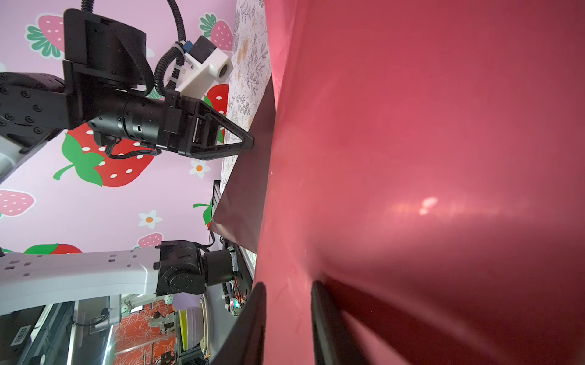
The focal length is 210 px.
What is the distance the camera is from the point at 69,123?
0.22 meters

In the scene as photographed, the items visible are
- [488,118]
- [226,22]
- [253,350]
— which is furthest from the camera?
[226,22]

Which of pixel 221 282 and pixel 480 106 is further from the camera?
pixel 221 282

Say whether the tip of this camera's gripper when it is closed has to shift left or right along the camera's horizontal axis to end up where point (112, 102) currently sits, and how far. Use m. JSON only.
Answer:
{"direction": "left", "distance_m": 0.207}

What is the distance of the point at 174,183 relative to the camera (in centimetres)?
63.5

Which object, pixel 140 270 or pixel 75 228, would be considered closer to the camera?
pixel 140 270

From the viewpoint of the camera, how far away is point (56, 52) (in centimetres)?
43.2

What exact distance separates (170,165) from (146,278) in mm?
360

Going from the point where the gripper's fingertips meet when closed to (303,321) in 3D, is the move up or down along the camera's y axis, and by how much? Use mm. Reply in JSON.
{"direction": "down", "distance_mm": 20}

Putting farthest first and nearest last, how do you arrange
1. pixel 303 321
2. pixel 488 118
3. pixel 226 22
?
pixel 226 22
pixel 303 321
pixel 488 118

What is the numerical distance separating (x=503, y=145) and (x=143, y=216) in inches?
30.46

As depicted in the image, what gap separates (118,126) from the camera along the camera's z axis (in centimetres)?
24.3

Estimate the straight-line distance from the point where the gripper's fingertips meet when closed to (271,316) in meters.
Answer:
0.05

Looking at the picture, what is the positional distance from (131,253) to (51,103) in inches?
9.43

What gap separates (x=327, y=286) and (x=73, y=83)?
1.030 feet

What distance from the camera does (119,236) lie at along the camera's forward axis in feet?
2.02

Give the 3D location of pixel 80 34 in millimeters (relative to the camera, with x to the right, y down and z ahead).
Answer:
(-223, -143, 217)

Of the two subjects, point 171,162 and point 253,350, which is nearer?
point 253,350

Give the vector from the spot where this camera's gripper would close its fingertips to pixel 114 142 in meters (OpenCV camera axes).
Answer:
(-0.228, -0.094, 0.173)

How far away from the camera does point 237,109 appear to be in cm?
48.2

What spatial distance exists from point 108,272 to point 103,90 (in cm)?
24.4

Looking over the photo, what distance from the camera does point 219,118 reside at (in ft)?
0.83

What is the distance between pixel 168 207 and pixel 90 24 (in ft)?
1.74

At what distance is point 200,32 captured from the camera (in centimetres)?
53.6

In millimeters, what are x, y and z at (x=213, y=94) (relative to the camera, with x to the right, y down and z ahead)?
(-223, -228, 597)

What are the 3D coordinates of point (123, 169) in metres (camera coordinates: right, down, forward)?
(-0.454, -0.022, 0.558)

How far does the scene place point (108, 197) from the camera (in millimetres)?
566
